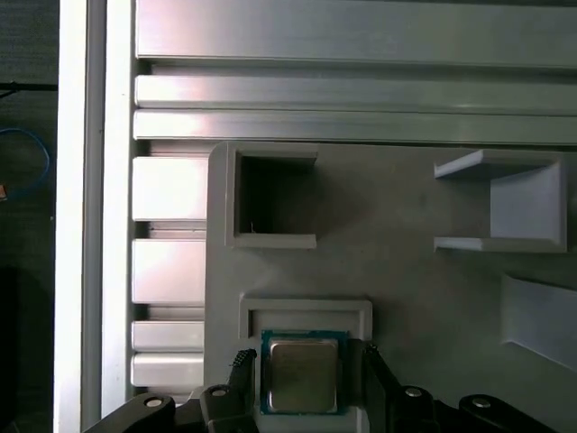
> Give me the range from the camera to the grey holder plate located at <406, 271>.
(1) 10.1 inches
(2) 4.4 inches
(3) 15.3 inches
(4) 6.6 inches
4
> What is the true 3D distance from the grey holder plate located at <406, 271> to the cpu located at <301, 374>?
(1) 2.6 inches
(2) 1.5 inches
1
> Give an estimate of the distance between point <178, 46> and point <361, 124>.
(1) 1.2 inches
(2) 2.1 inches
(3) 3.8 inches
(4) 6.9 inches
3
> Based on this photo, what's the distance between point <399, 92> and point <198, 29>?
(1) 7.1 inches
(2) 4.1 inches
2
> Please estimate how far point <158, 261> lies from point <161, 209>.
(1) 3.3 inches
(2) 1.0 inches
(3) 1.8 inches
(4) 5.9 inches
2
